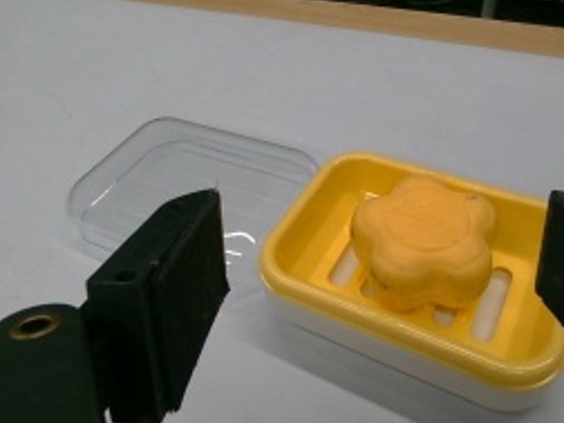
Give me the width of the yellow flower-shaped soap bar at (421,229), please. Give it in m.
0.056 metres
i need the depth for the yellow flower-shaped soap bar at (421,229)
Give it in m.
About 0.203 metres from the camera.
